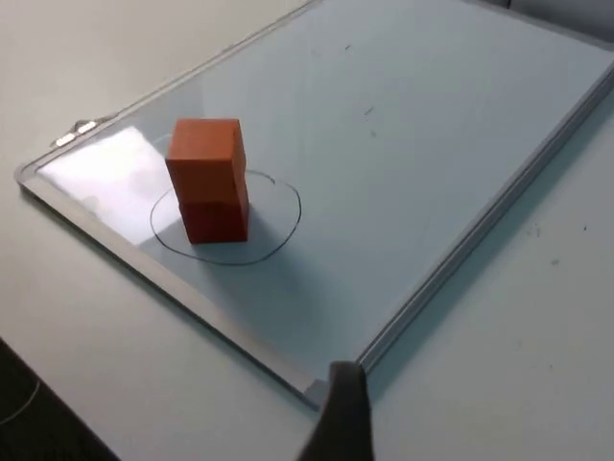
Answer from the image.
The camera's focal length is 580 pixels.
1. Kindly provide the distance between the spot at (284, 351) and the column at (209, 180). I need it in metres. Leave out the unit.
0.142
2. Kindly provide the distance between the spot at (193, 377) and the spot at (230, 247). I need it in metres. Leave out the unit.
0.122
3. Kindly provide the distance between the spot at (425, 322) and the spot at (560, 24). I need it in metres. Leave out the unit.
0.513
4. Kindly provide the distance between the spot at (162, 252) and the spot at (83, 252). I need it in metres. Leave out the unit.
0.071
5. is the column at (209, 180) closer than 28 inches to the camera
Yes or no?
Yes.
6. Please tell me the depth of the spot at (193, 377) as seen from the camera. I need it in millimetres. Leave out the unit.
429
